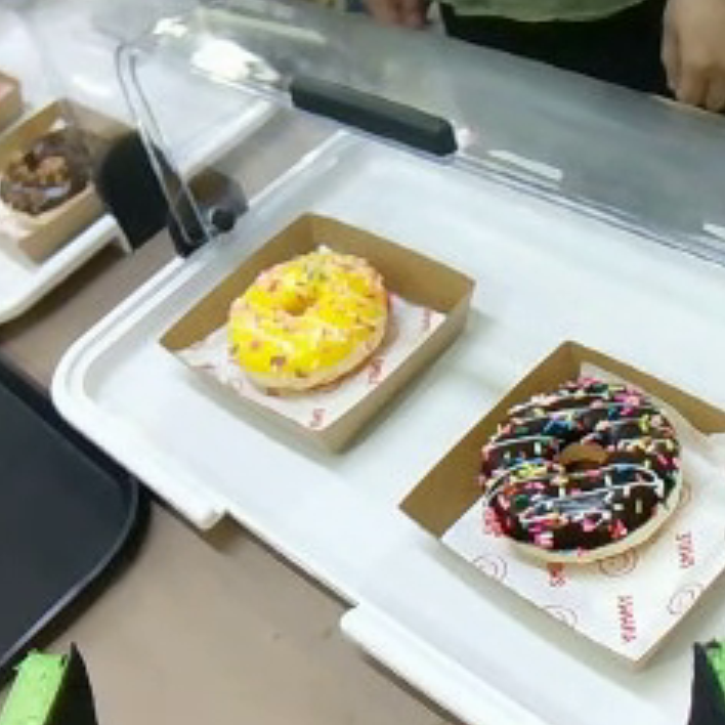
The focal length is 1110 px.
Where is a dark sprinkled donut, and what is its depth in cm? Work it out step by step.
Location: (579, 468)
Endpoints: (483, 492), (676, 444)
Apparent size = √((676 − 483)² + (492 − 444)²) = 199 px
Actual size ≈ 9.1 cm
Distance = focal length × actual size ÷ apparent size = 1110 × 9.1 ÷ 199 = 50.8 cm
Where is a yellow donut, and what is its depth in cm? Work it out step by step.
Location: (308, 321)
Endpoints: (231, 351), (384, 294)
Apparent size = √((384 − 231)² + (351 − 294)²) = 163 px
Actual size ≈ 9.3 cm
Distance = focal length × actual size ÷ apparent size = 1110 × 9.3 ÷ 163 = 63.3 cm
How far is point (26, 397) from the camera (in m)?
0.666
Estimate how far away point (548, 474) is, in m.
0.503
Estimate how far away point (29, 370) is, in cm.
68.8
